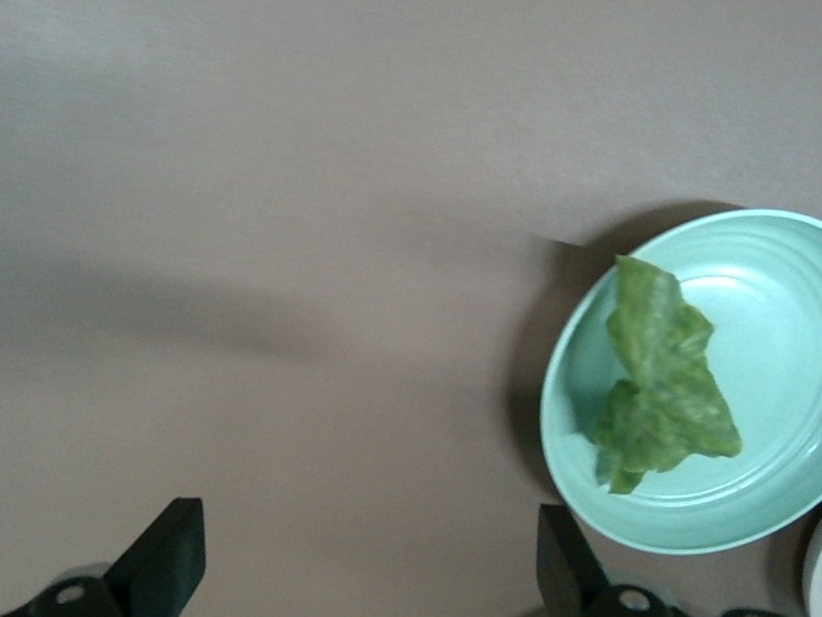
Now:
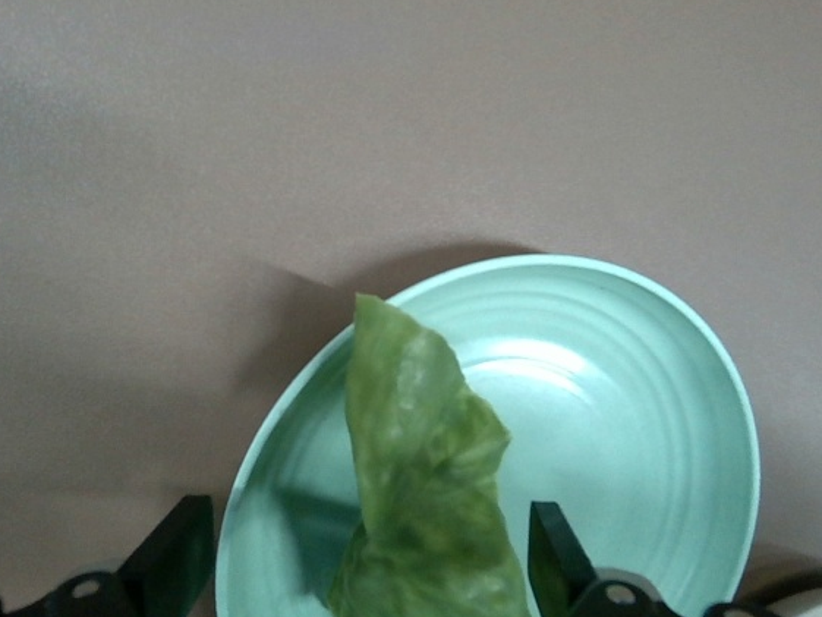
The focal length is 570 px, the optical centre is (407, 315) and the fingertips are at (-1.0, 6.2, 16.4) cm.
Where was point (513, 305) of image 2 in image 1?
[706, 242]
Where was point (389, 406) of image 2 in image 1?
[647, 317]
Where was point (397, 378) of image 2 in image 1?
[651, 301]
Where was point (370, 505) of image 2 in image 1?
[639, 371]
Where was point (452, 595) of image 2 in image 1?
[689, 417]
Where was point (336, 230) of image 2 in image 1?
[585, 211]
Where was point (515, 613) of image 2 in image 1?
[726, 426]
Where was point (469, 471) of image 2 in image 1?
[690, 349]
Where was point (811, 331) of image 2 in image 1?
out of view
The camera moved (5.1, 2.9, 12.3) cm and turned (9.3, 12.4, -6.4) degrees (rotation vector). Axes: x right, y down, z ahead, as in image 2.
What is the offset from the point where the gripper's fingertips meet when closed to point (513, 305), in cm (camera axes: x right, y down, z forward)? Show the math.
In image 1: (706, 242)
Lens distortion: small
Without the rotation = (706, 242) rotated by (-9.3, -12.4, 6.4) degrees = (563, 362)
Parallax in y = 362 − 305 = 57 px
Pixels from centre = 362 − 315 = 47 px
Depth = (focal length × move down − pixels from centre × move ahead) ÷ parallax = (570 × 2.9 − 47 × 12.3) ÷ 57 = (1653 − 578.1) ÷ 57 = 1074.9 ÷ 57 = 18.9 cm
Right of the camera = (x − centre x) × depth ÷ focal length = (513 − 407) × 18.9 ÷ 570 = 3.5 cm
Down from the camera = (y − centre y) × depth ÷ focal length = (305 − 315) × 18.9 ÷ 570 = -0.3 cm
Offset = (right, down, depth) − fingertips = (3.5, -0.3, 18.9) − (-1.0, 6.2, 16.4) = (4.5, -6.5, 2.5) cm
Between the fingers? no
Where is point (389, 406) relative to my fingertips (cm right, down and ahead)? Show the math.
In image 1: (647, 317)
Lens distortion: small
Without the rotation = (647, 317) rotated by (-9.3, -12.4, 6.4) degrees = (508, 426)
Parallax in x = 508 − 389 = 119 px
Pixels from centre = 508 − 407 = 101 px
Depth = (focal length × move right − pixels from centre × move ahead) ÷ parallax = (570 × 5.1 − 101 × 12.3) ÷ 119 = (2907 − 1242.3) ÷ 119 = 1664.7 ÷ 119 = 14.0 cm
Right of the camera = (x − centre x) × depth ÷ focal length = (389 − 407) × 14.0 ÷ 570 = -0.4 cm
Down from the camera = (y − centre y) × depth ÷ focal length = (406 − 315) × 14.0 ÷ 570 = 2.2 cm
Offset = (right, down, depth) − fingertips = (-0.4, 2.2, 14.0) − (-1.0, 6.2, 16.4) = (0.6, -4.0, -2.4) cm
Between the fingers? no
